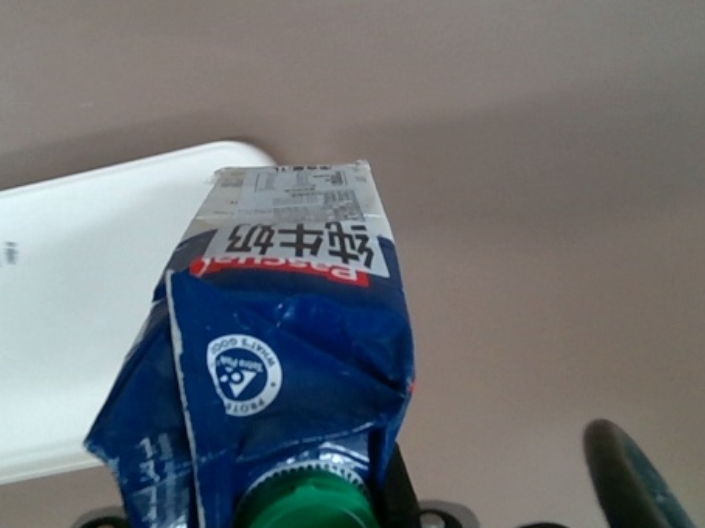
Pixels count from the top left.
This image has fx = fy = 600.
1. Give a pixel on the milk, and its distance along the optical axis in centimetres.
(x=289, y=373), 12.6 cm
